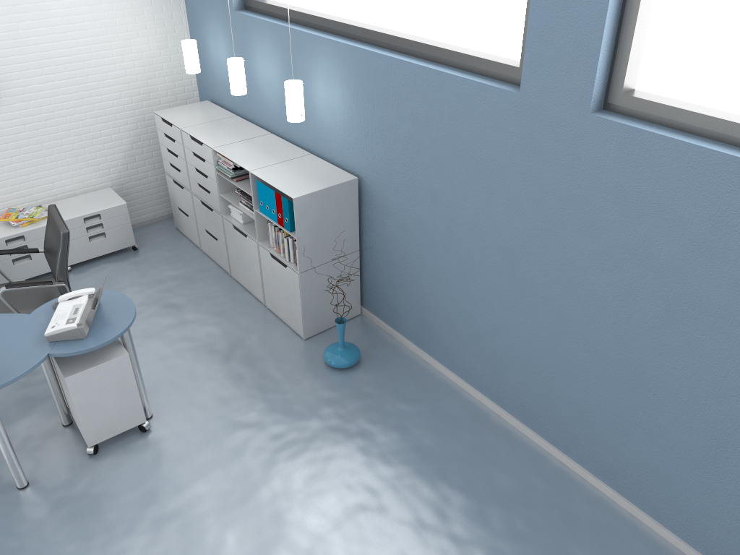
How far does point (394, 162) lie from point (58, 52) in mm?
3130

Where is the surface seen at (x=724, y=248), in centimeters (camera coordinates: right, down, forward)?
(141, -12, 255)

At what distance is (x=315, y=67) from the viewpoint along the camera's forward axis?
440 centimetres

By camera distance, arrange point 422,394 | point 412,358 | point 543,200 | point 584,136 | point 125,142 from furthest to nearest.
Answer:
point 125,142, point 412,358, point 422,394, point 543,200, point 584,136

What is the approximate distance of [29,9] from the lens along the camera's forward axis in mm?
4967

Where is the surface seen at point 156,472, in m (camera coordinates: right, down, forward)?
(-1.23, 1.12, 3.68)

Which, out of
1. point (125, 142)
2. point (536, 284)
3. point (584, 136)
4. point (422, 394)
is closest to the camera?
point (584, 136)

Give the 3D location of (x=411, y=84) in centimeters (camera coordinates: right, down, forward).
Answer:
(24, -111, 368)

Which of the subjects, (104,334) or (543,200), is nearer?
(543,200)

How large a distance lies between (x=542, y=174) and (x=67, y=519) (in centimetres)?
306

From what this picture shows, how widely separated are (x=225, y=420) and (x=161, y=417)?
41cm

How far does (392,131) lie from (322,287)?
126 cm

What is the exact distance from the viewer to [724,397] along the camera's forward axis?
2.77m

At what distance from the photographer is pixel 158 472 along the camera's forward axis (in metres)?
3.69

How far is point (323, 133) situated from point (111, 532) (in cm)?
287

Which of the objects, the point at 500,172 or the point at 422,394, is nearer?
the point at 500,172

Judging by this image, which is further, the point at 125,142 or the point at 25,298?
the point at 125,142

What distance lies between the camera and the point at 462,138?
3506 mm

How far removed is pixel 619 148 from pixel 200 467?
2808mm

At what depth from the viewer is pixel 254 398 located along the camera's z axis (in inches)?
165

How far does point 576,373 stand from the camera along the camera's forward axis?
342cm

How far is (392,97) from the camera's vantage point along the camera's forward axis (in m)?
3.86

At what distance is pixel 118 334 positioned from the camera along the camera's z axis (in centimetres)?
355
